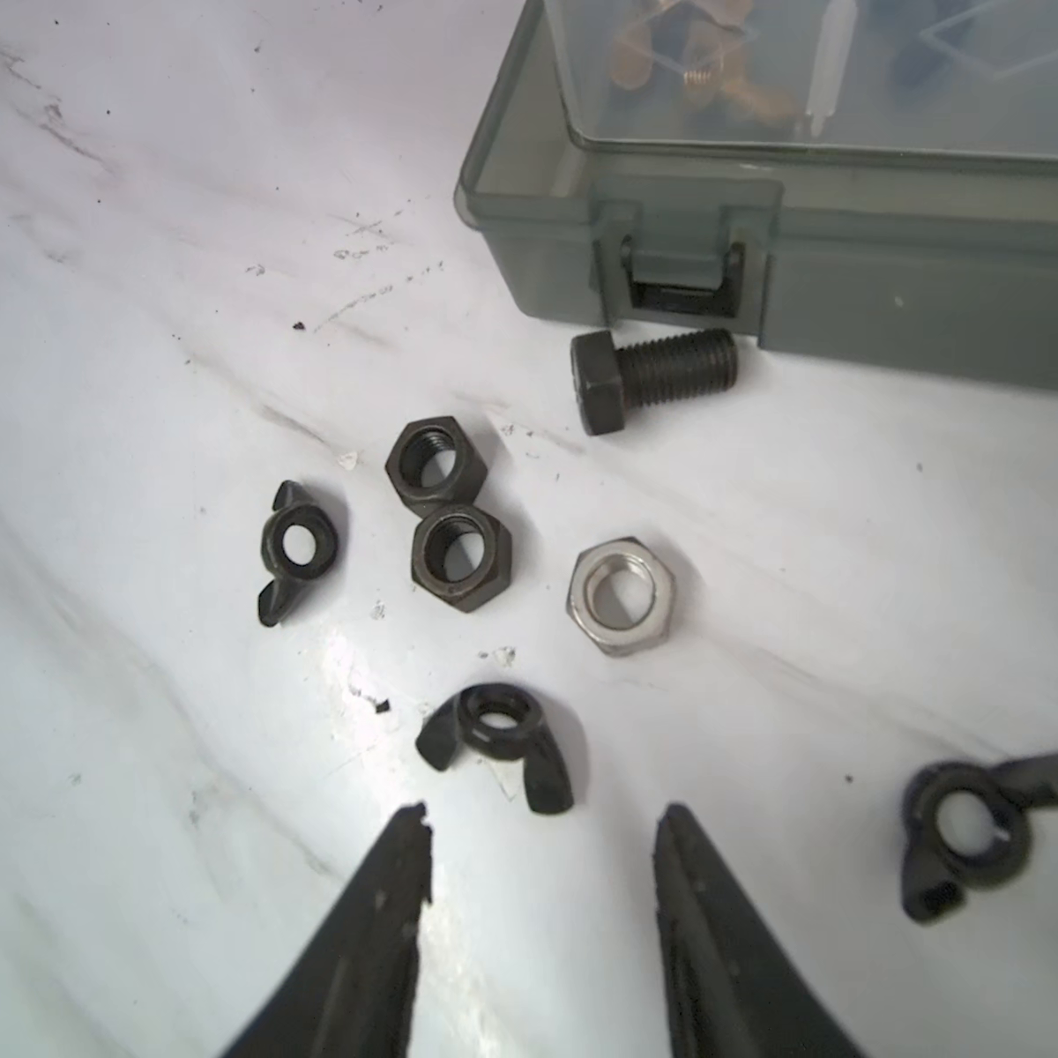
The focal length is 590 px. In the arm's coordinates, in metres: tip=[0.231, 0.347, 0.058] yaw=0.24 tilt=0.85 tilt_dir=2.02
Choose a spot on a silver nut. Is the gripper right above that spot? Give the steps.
Silver nut: at (621, 596)
Spot straight below the gripper: (570, 808)
Gap right in the picture: about 0.014 m
Gap up in the picture: about 0.045 m
Picture right, in the arm's axes = (cos(yaw), sin(yaw)) = (cos(0.24), sin(0.24)) = (0.971, 0.238)
Picture up, in the arm's axes = (-sin(yaw), cos(yaw)) = (-0.238, 0.971)
Move = gap right * picture right + gap up * picture up = 0.014 * (0.971, 0.238) + 0.045 * (-0.238, 0.971) = (0.003, 0.047) m
Goal = tip + move = (0.231, 0.347) + (0.003, 0.047) = (0.234, 0.394) m
Length of the move = sqrt(0.003^2 + 0.047^2) = 0.047 m
Lined up (within 0.02 m)? 0.047 >= 0.02, so no
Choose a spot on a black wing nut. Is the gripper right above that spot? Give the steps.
Black wing nut: at (497, 741)
Spot straight below the gripper: (570, 808)
Gap right in the picture: about -0.013 m
Gap up in the picture: about 0.014 m
Picture right, in the arm's axes = (cos(yaw), sin(yaw)) = (cos(0.24), sin(0.24)) = (0.971, 0.238)
Picture up, in the arm's axes = (-sin(yaw), cos(yaw)) = (-0.238, 0.971)
Move = gap right * picture right + gap up * picture up = -0.013 * (0.971, 0.238) + 0.014 * (-0.238, 0.971) = (-0.016, 0.011) m
Goal = tip + move = (0.231, 0.347) + (-0.016, 0.011) = (0.215, 0.358) m
Length of the move = sqrt((-0.016)^2 + 0.011^2) = 0.019 m
Lined up (within 0.02 m)? 0.019 < 0.02, so yes
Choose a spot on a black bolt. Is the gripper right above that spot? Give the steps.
Black bolt: at (654, 375)
Spot straight below the gripper: (570, 808)
Gap right in the picture: about 0.027 m
Gap up in the picture: about 0.093 m
Picture right, in the arm's axes = (cos(yaw), sin(yaw)) = (cos(0.24), sin(0.24)) = (0.971, 0.238)
Picture up, in the arm's axes = (-sin(yaw), cos(yaw)) = (-0.238, 0.971)
Move = gap right * picture right + gap up * picture up = 0.027 * (0.971, 0.238) + 0.093 * (-0.238, 0.971) = (0.004, 0.097) m
Goal = tip + move = (0.231, 0.347) + (0.004, 0.097) = (0.235, 0.444) m
Length of the move = sqrt(0.004^2 + 0.097^2) = 0.097 m
Lined up (within 0.02 m)? 0.097 >= 0.02, so no
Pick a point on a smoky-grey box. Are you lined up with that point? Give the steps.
Smoky-grey box: at (994, 302)
Spot straight below the gripper: (570, 808)
Gap right in the picture: about 0.092 m
Gap up in the picture: about 0.088 m
Picture right, in the arm's axes = (cos(yaw), sin(yaw)) = (cos(0.24), sin(0.24)) = (0.971, 0.238)
Picture up, in the arm's axes = (-sin(yaw), cos(yaw)) = (-0.238, 0.971)
Move = gap right * picture right + gap up * picture up = 0.092 * (0.971, 0.238) + 0.088 * (-0.238, 0.971) = (0.068, 0.107) m
Goal = tip + move = (0.231, 0.347) + (0.068, 0.107) = (0.299, 0.454) m
Length of the move = sqrt(0.068^2 + 0.107^2) = 0.127 m
Lined up (within 0.02 m)? 0.127 >= 0.02, so no
